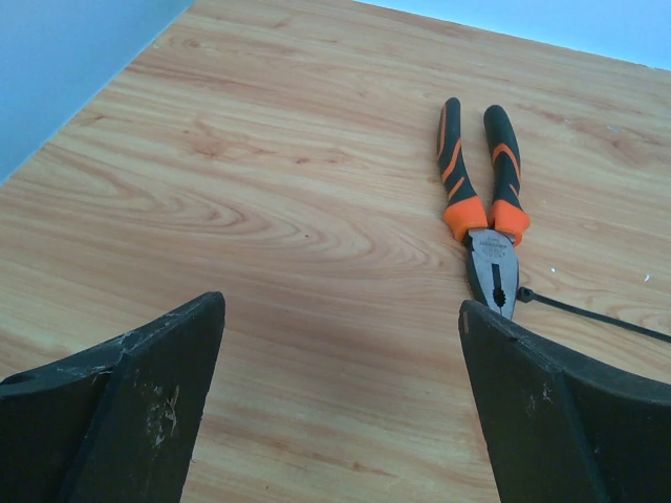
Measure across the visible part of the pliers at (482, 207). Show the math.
Physical span ≈ 5.0 cm
Edges: (444, 214), (518, 202)
Span in the image = √((518 - 444)² + (214 - 202)²) = 75 px
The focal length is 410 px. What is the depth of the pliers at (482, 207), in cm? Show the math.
Distance from the camera = focal length × physical span / span in the image = 410 × 5.0 / 75 = 27.3 cm
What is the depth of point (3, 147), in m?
0.281
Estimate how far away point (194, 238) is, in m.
0.254
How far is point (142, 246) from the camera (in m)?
0.247
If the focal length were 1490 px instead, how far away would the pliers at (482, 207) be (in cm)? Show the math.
Distance from the camera = focal length × physical span / span in the image = 1490 × 5.0 / 75 = 99.3 cm
